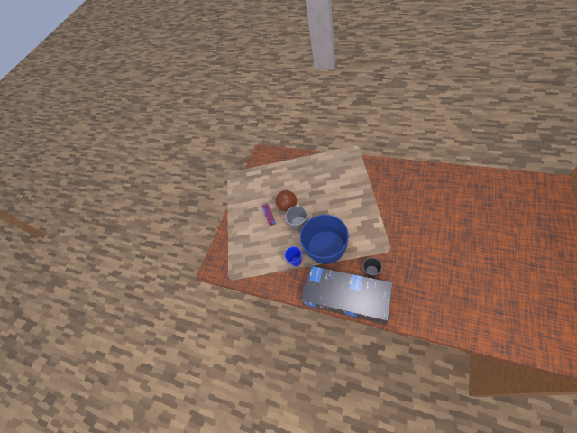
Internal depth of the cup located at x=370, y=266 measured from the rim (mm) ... 33
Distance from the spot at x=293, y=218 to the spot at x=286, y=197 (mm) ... 73
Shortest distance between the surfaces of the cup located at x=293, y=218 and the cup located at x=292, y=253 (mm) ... 68
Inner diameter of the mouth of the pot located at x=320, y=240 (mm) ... 122
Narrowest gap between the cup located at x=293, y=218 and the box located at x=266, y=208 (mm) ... 42
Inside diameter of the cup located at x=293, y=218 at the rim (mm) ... 60
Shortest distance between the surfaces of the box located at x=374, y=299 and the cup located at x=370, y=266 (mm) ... 9
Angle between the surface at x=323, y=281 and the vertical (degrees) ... 90
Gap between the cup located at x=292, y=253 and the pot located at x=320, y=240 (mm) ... 9
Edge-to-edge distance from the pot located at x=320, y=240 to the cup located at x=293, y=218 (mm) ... 19
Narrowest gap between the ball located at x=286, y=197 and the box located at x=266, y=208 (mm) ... 25
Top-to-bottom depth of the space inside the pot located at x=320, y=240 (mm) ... 70
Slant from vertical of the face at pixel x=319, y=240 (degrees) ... 90
